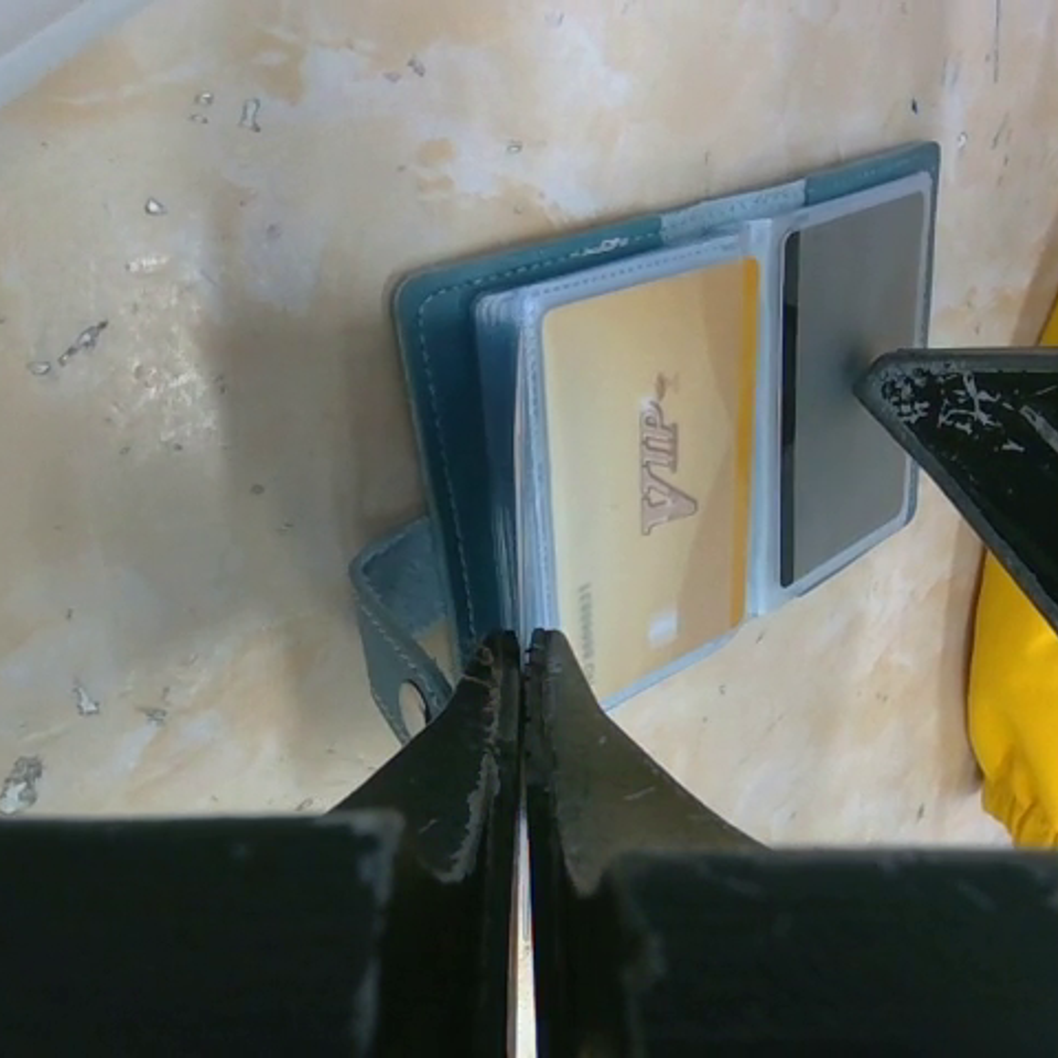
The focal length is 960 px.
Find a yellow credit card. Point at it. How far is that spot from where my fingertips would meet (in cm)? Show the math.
Where the fingertips would meet: at (524, 653), depth ≈ 14.9 cm
Yellow credit card: at (649, 347), depth ≈ 17.7 cm
Forward = object depth - fingertip depth = 17.7 - 14.9 = 2.8 cm
Right of the fingertips ≈ 2.3 cm
Down from the fingertips ≈ -5.3 cm
Straight-line distance = √(forward² + right² + down²) = √(2.8² + 2.3² + (-5.3)²) = 6.4 cm
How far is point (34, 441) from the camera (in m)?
0.126
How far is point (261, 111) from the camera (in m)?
0.132
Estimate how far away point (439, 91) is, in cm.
14.8
